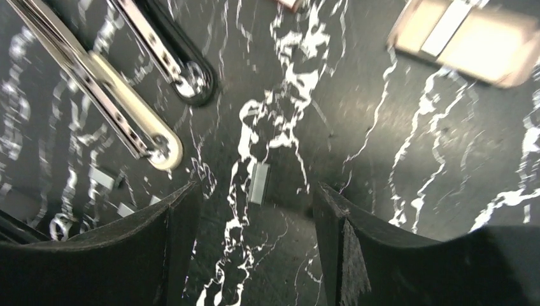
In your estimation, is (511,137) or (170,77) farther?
(170,77)

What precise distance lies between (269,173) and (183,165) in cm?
8.7

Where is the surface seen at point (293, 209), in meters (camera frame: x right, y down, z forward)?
(0.019, 0.044, 0.227)

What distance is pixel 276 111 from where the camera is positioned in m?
0.230

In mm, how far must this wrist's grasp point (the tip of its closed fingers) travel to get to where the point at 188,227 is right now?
41

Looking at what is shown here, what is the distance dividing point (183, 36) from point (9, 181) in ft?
0.989

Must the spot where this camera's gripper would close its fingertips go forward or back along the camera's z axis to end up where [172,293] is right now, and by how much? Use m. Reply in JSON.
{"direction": "back", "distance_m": 0.044}

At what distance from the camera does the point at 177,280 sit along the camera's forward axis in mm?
111

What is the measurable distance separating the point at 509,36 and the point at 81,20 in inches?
15.35

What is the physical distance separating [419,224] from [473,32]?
0.443 ft

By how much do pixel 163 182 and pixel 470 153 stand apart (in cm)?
25.5

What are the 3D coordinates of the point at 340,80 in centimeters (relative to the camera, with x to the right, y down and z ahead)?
(5.4, -5.9, 21.3)

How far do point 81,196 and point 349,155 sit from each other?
0.291m

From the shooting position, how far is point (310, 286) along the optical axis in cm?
22.4

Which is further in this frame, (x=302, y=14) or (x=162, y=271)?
(x=302, y=14)

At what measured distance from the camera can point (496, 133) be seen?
0.596 ft

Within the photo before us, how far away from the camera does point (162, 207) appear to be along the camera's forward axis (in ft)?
0.343

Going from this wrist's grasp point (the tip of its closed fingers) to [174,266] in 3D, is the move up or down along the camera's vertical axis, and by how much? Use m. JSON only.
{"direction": "down", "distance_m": 0.025}

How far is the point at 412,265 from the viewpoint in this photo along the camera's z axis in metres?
0.049

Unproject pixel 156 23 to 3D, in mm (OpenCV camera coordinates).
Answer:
(-102, -118, 244)

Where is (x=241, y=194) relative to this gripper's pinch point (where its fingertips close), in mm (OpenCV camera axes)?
(-17, 16, 93)

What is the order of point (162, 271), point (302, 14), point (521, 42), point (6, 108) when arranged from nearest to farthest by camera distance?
point (162, 271), point (521, 42), point (302, 14), point (6, 108)

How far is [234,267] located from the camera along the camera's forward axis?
0.806ft

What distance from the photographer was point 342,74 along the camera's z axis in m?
0.213

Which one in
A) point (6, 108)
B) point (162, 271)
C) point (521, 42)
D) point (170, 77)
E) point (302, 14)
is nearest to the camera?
point (162, 271)

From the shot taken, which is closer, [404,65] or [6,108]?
[404,65]

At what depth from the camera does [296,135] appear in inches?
8.87
